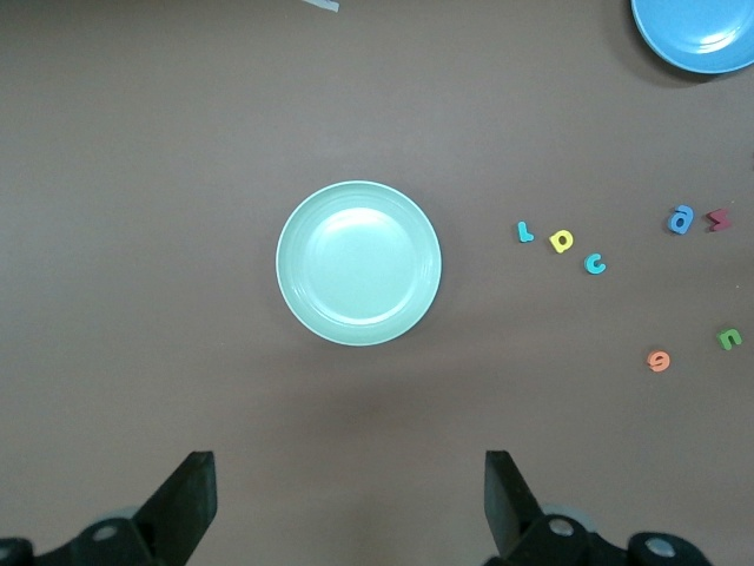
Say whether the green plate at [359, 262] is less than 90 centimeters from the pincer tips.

Yes.

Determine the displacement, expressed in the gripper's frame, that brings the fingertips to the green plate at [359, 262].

1.6 centimeters left, 5.9 centimeters up, 40.6 centimeters forward.

